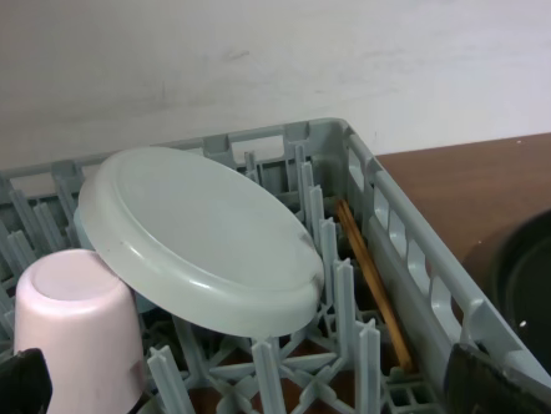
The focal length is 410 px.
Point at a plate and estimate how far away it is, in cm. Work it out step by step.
Pixel: (200, 240)
Edge pixels: (85, 183), (318, 300)
Apparent span = sqrt((318 - 85)**2 + (300 - 183)**2) = 261 px
Physical span ~ 16.7 cm
Distance from the camera = focal length * physical span / apparent span = 410 * 16.7 / 261 = 26.2 cm
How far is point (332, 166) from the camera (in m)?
0.470
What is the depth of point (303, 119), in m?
0.581
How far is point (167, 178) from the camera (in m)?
0.284
